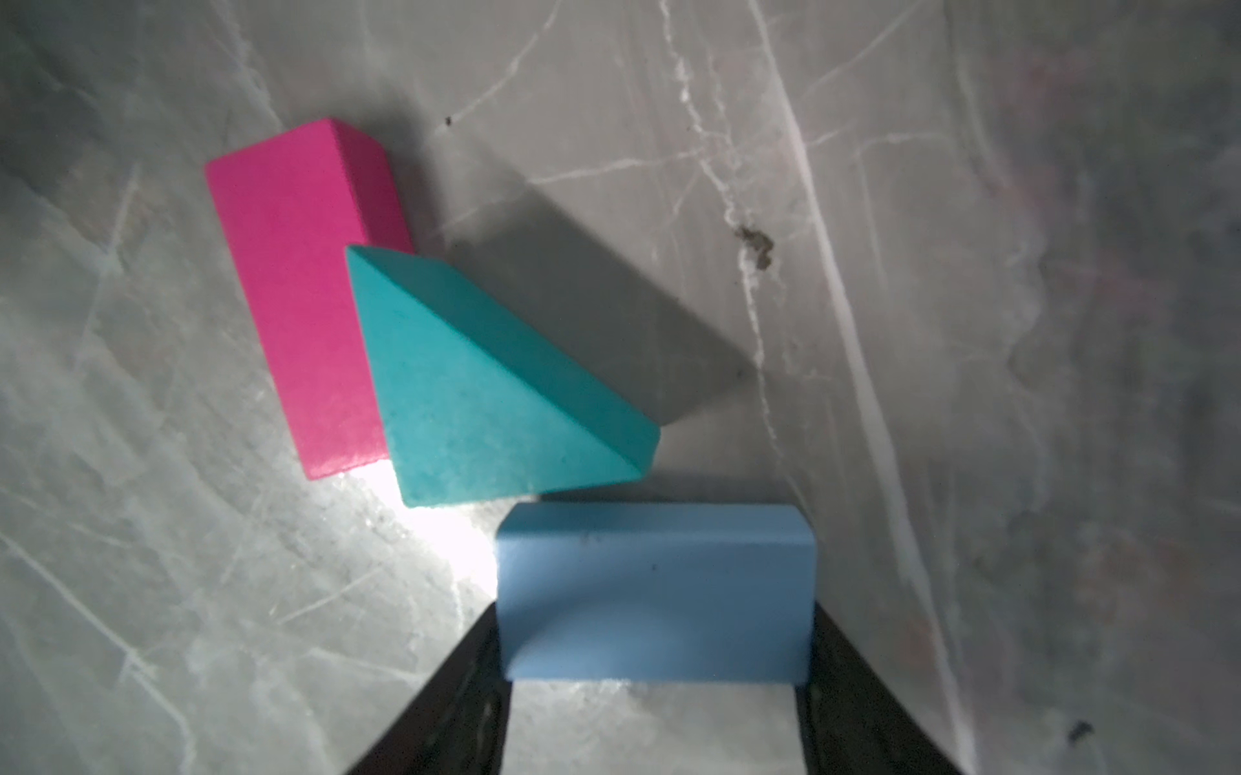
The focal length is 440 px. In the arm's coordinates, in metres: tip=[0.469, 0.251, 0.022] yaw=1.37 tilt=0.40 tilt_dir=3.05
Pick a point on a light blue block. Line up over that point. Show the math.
Light blue block: at (651, 591)
Going straight down, the gripper lands at: (651, 633)
Offset right in the image ≈ 0.000 m
Offset up in the image ≈ 0.015 m
Image right, in the arm's axes = (cos(yaw), sin(yaw)) = (cos(1.37), sin(1.37)) = (0.199, 0.980)
Image up, in the arm's axes = (-sin(yaw), cos(yaw)) = (-0.980, 0.199)
Move = offset right · image right + offset up · image up = 0.000 · (0.199, 0.980) + 0.015 · (-0.980, 0.199) = (-0.015, 0.003) m
Target = tip + move = (0.469, 0.251) + (-0.015, 0.003) = (0.454, 0.254) m
Distance to move = √((-0.015)² + 0.003²) = 0.015 m
Already lined up (within 0.02 m)? 0.015 < 0.02, so yes
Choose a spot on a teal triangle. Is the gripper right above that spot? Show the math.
Teal triangle: at (471, 403)
Going straight down, the gripper lands at: (651, 633)
Offset right in the image ≈ -0.028 m
Offset up in the image ≈ 0.049 m
Image right, in the arm's axes = (cos(yaw), sin(yaw)) = (cos(1.37), sin(1.37)) = (0.199, 0.980)
Image up, in the arm's axes = (-sin(yaw), cos(yaw)) = (-0.980, 0.199)
Move = offset right · image right + offset up · image up = -0.028 · (0.199, 0.980) + 0.049 · (-0.980, 0.199) = (-0.054, -0.018) m
Target = tip + move = (0.469, 0.251) + (-0.054, -0.018) = (0.415, 0.233) m
Distance to move = √((-0.054)² + (-0.018)²) = 0.057 m
Lined up (within 0.02 m)? 0.057 ≥ 0.02, so no
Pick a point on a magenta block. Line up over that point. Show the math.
Magenta block: at (296, 289)
Going straight down, the gripper lands at: (651, 633)
Offset right in the image ≈ -0.067 m
Offset up in the image ≈ 0.068 m
Image right, in the arm's axes = (cos(yaw), sin(yaw)) = (cos(1.37), sin(1.37)) = (0.199, 0.980)
Image up, in the arm's axes = (-sin(yaw), cos(yaw)) = (-0.980, 0.199)
Move = offset right · image right + offset up · image up = -0.067 · (0.199, 0.980) + 0.068 · (-0.980, 0.199) = (-0.080, -0.052) m
Target = tip + move = (0.469, 0.251) + (-0.080, -0.052) = (0.389, 0.199) m
Distance to move = √((-0.080)² + (-0.052)²) = 0.095 m
Already lined up (within 0.02 m)? 0.095 ≥ 0.02, so no
